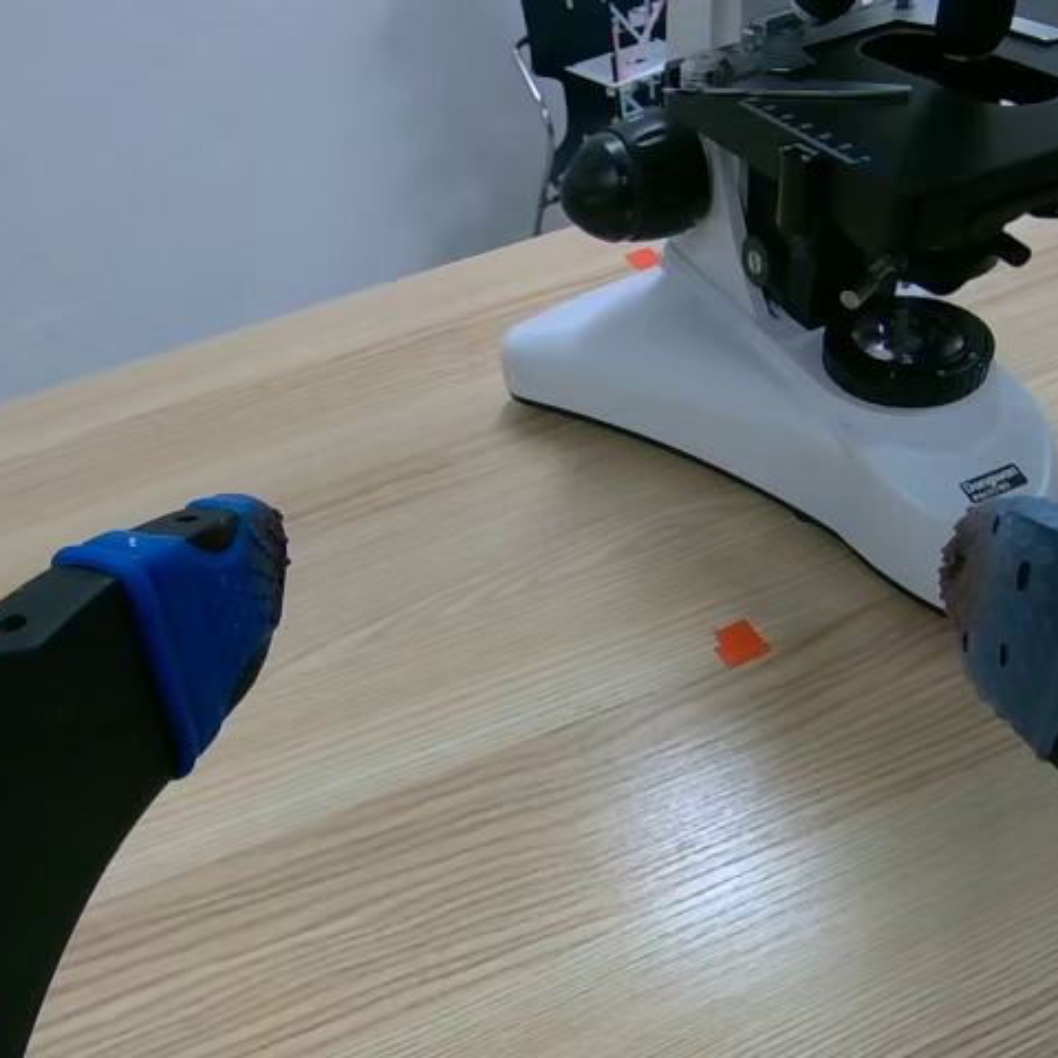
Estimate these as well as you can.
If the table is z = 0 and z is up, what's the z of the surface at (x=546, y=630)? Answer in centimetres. Its height is 0.0 centimeters.
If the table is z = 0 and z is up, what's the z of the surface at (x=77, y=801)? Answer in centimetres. It's 22.3 centimeters up.
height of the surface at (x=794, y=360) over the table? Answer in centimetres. It's 7.3 centimeters up.
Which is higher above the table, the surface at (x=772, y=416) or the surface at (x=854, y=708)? It's the surface at (x=772, y=416).
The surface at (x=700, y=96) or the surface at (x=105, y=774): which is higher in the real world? The surface at (x=105, y=774) is higher.
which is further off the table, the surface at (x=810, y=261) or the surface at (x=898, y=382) The surface at (x=810, y=261) is higher.
